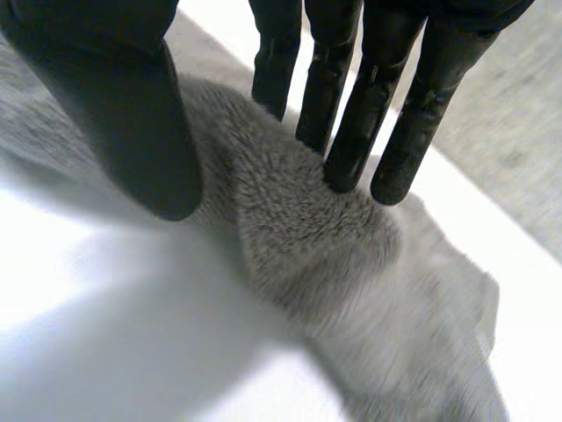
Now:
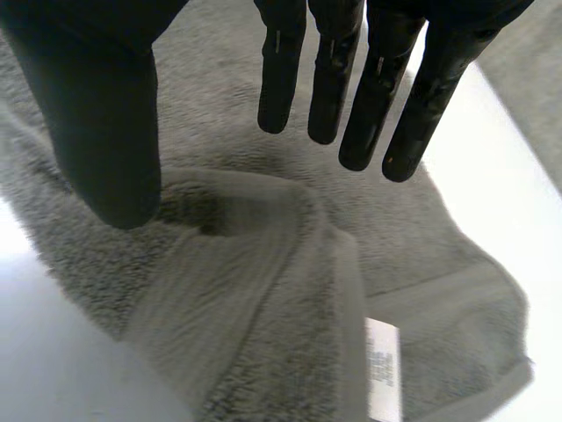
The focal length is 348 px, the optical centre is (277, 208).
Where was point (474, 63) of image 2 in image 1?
[391, 111]
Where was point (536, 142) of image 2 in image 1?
[461, 165]
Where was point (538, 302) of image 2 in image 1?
[522, 300]
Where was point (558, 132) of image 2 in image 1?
[475, 154]
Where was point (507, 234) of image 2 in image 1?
[475, 246]
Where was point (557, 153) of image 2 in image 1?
[479, 171]
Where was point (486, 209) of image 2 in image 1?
[453, 229]
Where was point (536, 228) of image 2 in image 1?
[491, 236]
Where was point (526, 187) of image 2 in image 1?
[470, 203]
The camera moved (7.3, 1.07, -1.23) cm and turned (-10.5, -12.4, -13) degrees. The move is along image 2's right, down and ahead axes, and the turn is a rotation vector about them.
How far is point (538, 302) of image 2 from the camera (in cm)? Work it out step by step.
In image 1: (522, 300)
Lens distortion: small
Without the rotation = (522, 300) rotated by (10.5, 12.4, 13) degrees = (613, 314)
Parallax in x = 613 - 538 = 75 px
Pixels from centre = 613 - 277 = 336 px
Depth = (focal length * move right - pixels from centre * move ahead) / parallax = (348 * 7.3 - 336 * (-1.23)) / 75 = (2540.4 - (-413.28)) / 75 = 2953.68 / 75 = 39.4 cm
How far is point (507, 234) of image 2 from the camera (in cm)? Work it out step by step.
In image 1: (475, 246)
Lens distortion: small
Without the rotation = (475, 246) rotated by (10.5, 12.4, 13) degrees = (576, 243)
Parallax in x = 576 - 507 = 69 px
Pixels from centre = 576 - 277 = 299 px
Depth = (focal length * move right - pixels from centre * move ahead) / parallax = (348 * 7.3 - 299 * (-1.23)) / 69 = (2540.4 - (-367.77)) / 69 = 2908.17 / 69 = 42.1 cm
